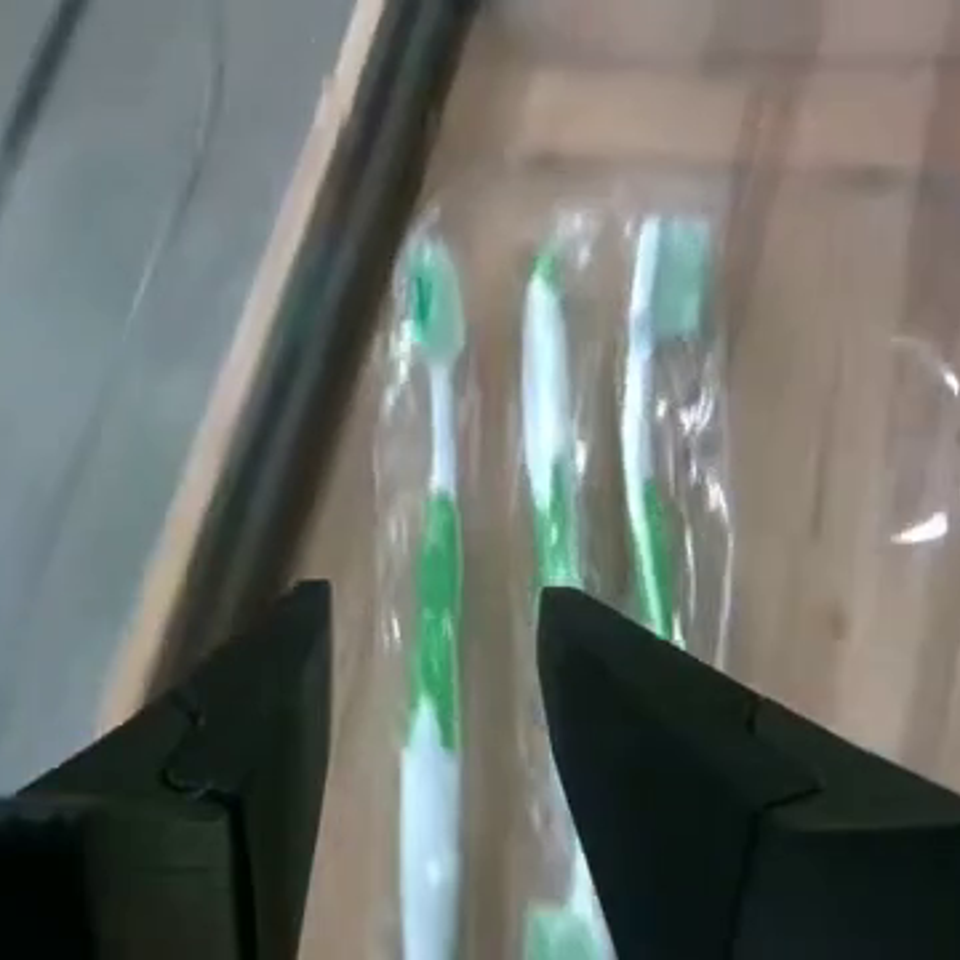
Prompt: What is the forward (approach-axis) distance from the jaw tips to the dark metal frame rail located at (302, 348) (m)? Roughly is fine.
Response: 0.13

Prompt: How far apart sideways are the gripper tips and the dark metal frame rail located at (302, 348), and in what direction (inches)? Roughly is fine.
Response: left: 1

